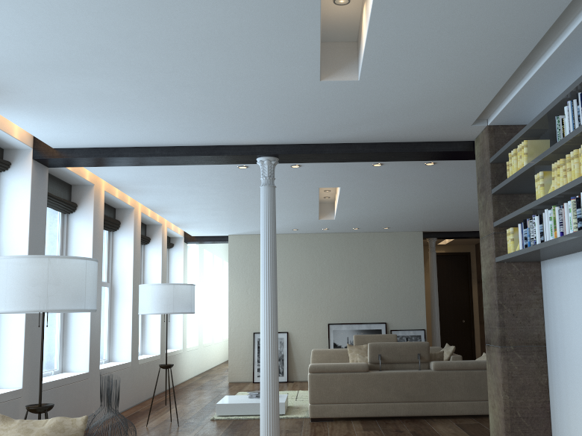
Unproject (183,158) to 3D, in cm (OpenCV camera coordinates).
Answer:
(-107, -60, 670)

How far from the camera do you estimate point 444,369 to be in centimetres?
818

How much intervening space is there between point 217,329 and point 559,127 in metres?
16.0

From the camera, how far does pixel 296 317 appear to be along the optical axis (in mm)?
13449

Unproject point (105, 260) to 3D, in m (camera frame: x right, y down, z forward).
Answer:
(-2.77, 0.64, 10.04)

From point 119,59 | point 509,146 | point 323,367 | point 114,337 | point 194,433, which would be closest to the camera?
point 119,59

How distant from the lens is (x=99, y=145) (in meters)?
6.59

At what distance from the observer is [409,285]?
13.4m

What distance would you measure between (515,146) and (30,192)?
4.59 meters

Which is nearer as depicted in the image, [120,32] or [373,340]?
[120,32]

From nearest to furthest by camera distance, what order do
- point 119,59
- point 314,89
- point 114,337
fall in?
point 119,59 < point 314,89 < point 114,337

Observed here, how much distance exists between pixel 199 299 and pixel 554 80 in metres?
12.1

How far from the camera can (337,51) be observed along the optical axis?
15.9ft

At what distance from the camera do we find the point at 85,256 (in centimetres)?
836

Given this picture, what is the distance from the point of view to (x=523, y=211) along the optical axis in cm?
499

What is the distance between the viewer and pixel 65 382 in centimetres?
739

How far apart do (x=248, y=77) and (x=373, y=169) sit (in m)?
3.31

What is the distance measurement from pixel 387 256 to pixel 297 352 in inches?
106

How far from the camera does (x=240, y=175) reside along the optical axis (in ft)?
26.3

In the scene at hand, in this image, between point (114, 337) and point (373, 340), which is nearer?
point (114, 337)

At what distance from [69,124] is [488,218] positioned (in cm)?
383

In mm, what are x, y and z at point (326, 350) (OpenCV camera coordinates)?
(637, 2378, 11816)

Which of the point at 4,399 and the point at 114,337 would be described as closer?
the point at 4,399
